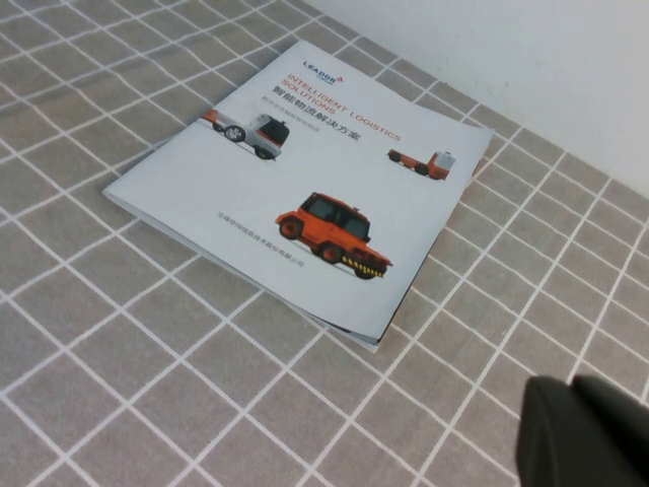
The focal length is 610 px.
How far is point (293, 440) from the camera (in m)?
0.345
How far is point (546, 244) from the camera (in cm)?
51.5
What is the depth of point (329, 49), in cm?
62.2
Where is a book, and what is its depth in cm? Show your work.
Pixel: (318, 185)
Opposite edges: (205, 113), (433, 242)
Size in pixels = sqrt((433 - 205)^2 + (242 - 113)^2) = 262 px
True size ≈ 21.2 cm
Distance from the camera = focal length * true size / size in pixels = 610 * 21.2 / 262 = 49.4 cm
